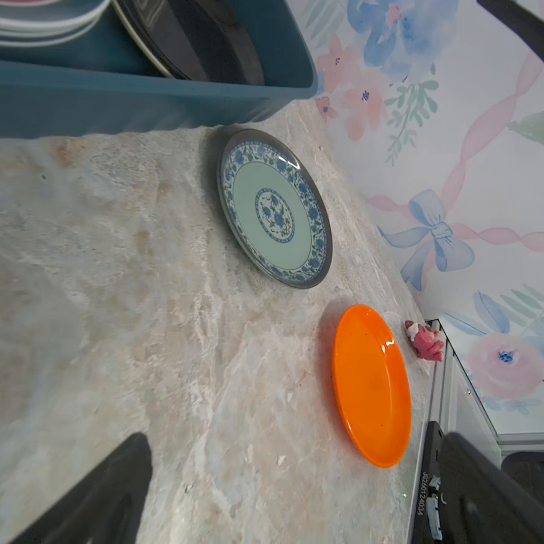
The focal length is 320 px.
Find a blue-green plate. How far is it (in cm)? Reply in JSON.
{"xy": [272, 203], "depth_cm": 32.6}
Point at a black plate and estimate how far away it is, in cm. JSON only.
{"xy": [180, 20], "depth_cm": 26.8}
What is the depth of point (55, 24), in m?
0.161
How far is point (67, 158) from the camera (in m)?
0.186
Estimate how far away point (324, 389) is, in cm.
29.8
